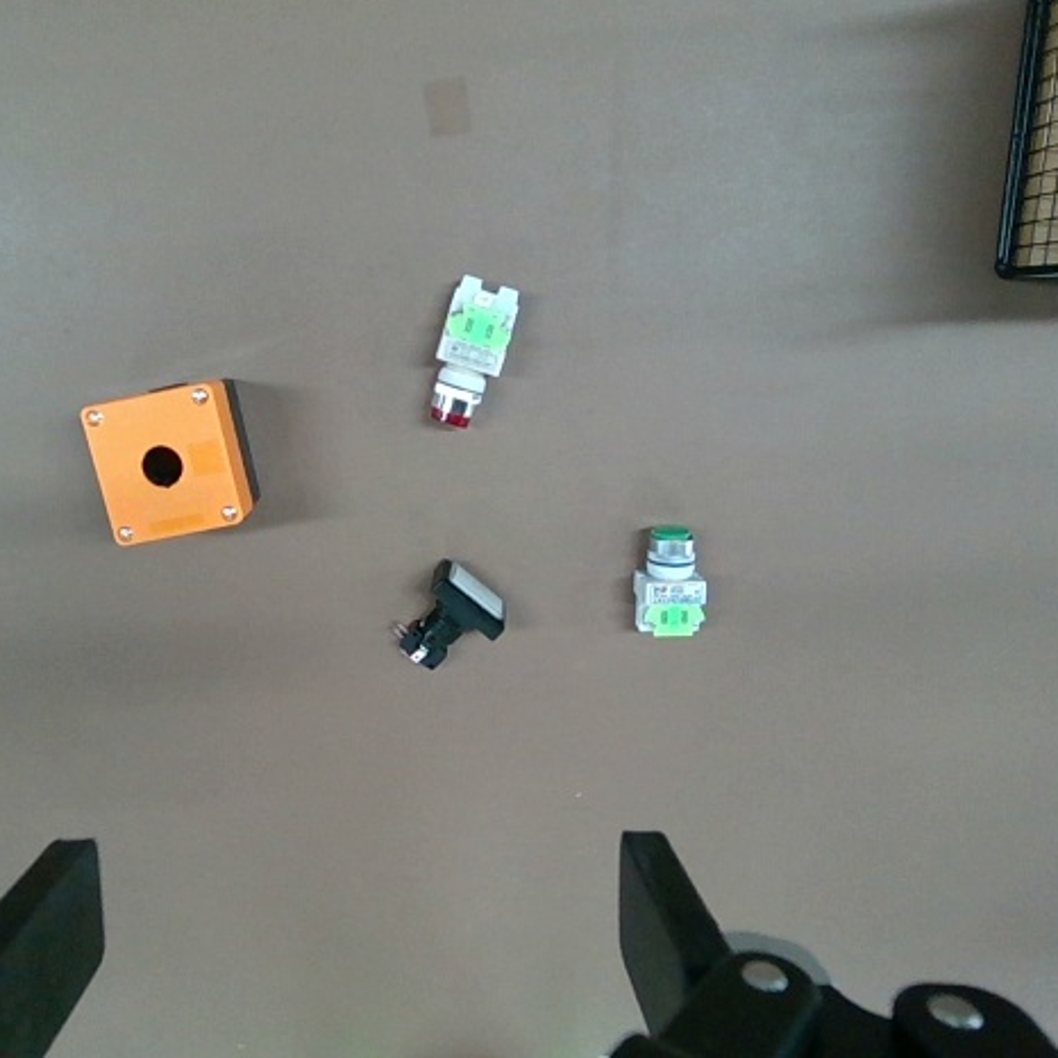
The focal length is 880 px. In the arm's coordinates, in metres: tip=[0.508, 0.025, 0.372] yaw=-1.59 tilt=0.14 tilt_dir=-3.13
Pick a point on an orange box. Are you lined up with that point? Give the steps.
Orange box: at (171, 446)
Spot straight below the gripper: (402, 482)
Error right in the image: about -0.120 m
Error up in the image: about 0.034 m
Image right, in the arm's axes = (cos(yaw), sin(yaw)) = (cos(-1.59), sin(-1.59)) = (-0.019, -1.000)
Image up, in the arm's axes = (-sin(yaw), cos(yaw)) = (1.000, -0.019)
Move = error right * image right + error up * image up = -0.120 * (-0.019, -1.000) + 0.034 * (1.000, -0.019) = (0.036, 0.119) m
New position = tip + move = (0.508, 0.025) + (0.036, 0.119) = (0.544, 0.144) m
Distance to move = sqrt(0.036^2 + 0.119^2) = 0.124 m
Lined up (within 0.02 m)? 0.124 >= 0.02, so no
